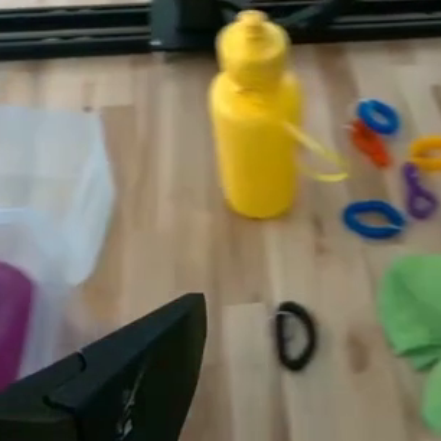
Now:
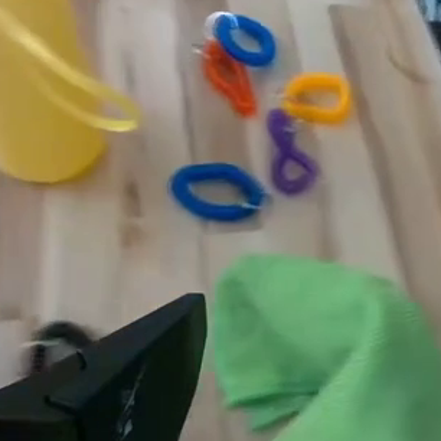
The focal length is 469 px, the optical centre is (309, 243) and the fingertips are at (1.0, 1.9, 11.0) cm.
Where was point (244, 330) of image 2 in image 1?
[403, 305]
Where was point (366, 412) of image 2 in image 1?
out of view
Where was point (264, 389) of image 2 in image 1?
[420, 343]
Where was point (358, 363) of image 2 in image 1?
out of view
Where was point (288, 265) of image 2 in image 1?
[435, 260]
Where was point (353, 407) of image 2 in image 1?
out of view
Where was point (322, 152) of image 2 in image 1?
[439, 189]
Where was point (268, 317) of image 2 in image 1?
[421, 296]
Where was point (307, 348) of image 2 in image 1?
out of view
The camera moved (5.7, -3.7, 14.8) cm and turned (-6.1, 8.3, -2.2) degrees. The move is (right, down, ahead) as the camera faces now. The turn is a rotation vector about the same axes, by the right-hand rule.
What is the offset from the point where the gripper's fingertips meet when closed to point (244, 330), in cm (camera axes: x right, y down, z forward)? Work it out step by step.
Same point in image 1: (403, 305)
Lens distortion: small
Corrected for the turn = (403, 305) rotated by (6.1, -8.3, 2.2) degrees = (332, 256)
Parallax in x = 332 - 244 = 88 px
Pixels from centre = 332 - 309 = 23 px
Depth = (focal length * move right - pixels from centre * move ahead) / parallax = (469 * 5.7 - 23 * 14.8) / 88 = (2673.3 - 340.4) / 88 = 2332.9 / 88 = 26.5 cm
Right of the camera = (x - centre x) * depth / focal length = (244 - 309) * 26.5 / 469 = -3.7 cm
Down from the camera = (y - centre y) * depth / focal length = (330 - 243) * 26.5 / 469 = 4.9 cm
Offset = (right, down, depth) - fingertips = (-3.7, 4.9, 26.5) - (1.0, 1.9, 11.0) = (-4.7, 3.0, 15.5) cm
Between the fingers? no
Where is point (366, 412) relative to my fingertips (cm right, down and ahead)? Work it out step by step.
Same point in image 1: out of view, so can't triangulate
Depth by eye: about 19.0 cm
Right of the camera = (x - centre x) * depth / focal length = (366 - 309) * 19.0 / 469 = 2.3 cm
Down from the camera = (y - centre y) * depth / focal length = (412 - 243) * 19.0 / 469 = 6.8 cm
Offset = (right, down, depth) - fingertips = (2.3, 6.8, 19.0) - (1.0, 1.9, 11.0) = (1.3, 4.9, 8.0) cm
Between the fingers? no
